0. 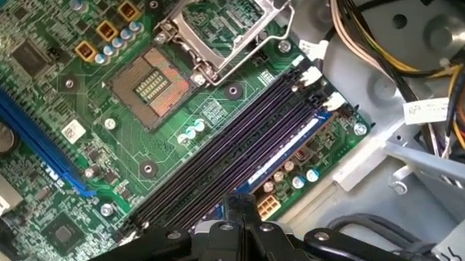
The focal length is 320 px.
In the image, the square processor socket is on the left.
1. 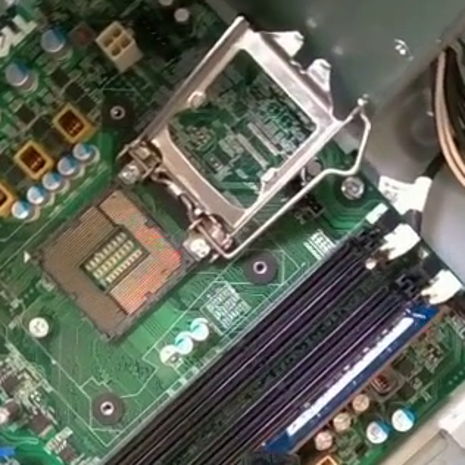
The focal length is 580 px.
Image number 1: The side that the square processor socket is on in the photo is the left.
